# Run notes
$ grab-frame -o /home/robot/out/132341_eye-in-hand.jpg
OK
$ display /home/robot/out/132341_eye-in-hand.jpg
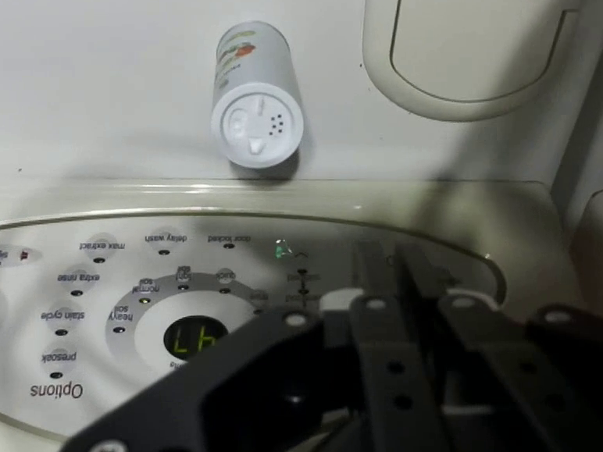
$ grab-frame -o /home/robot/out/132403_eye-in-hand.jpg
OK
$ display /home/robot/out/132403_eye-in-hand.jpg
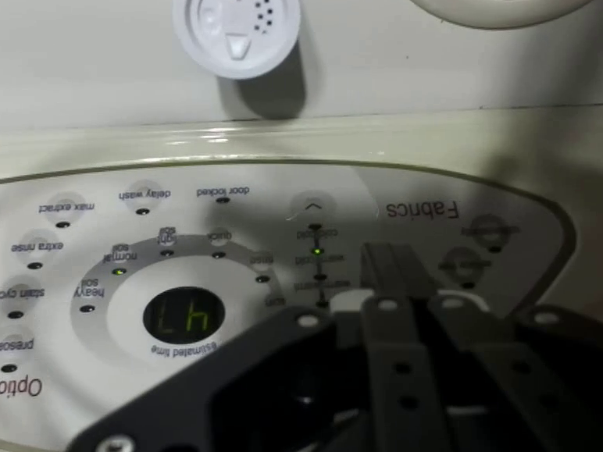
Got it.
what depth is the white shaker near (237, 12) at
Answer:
roughly 18.0 cm
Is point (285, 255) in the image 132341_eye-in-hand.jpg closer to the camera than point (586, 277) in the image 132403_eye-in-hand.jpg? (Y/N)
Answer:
N
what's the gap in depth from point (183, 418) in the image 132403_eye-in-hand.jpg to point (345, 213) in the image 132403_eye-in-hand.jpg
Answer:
roughly 17.7 cm
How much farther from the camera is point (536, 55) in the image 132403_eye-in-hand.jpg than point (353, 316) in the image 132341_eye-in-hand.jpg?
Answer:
16.2 cm
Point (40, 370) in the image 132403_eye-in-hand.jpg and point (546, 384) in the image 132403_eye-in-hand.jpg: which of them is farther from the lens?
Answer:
point (40, 370) in the image 132403_eye-in-hand.jpg
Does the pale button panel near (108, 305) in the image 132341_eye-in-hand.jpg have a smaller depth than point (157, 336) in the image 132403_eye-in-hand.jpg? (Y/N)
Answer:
N
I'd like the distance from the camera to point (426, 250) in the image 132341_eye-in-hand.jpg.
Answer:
roughly 34.9 cm
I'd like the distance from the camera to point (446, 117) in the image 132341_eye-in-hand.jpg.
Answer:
roughly 34.4 cm
